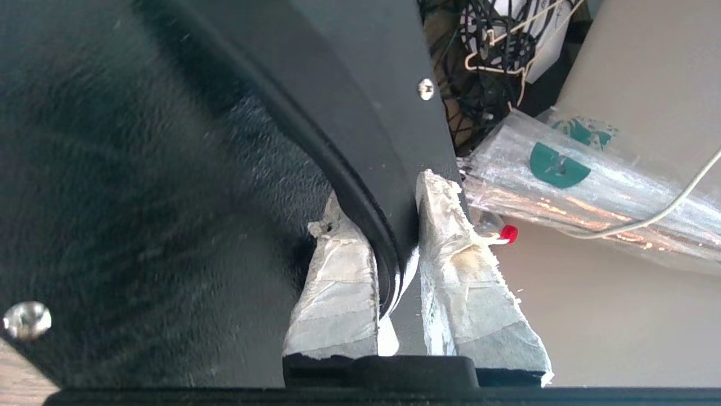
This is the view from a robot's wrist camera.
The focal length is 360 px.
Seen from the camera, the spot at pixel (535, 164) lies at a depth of 570 millimetres.
